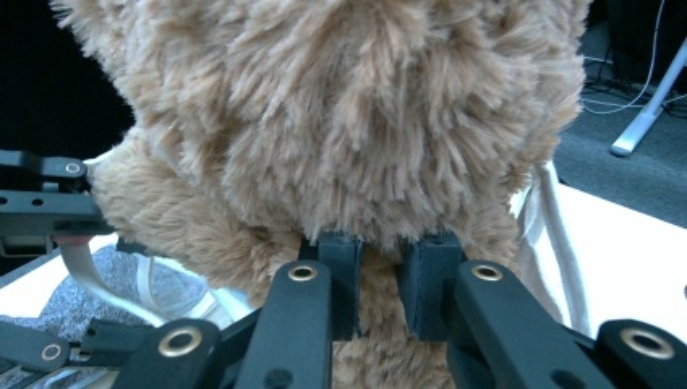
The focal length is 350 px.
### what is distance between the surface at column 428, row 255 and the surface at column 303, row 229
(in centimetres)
approx 3.1 cm

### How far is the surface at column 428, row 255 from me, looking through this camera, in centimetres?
Close to 7.7 cm.

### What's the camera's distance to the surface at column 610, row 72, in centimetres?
184.7 cm or so.

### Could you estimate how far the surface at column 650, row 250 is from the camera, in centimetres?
Somewhere near 34.6 cm.

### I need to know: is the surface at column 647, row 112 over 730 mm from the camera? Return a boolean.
True

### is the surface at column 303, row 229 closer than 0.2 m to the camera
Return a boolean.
True

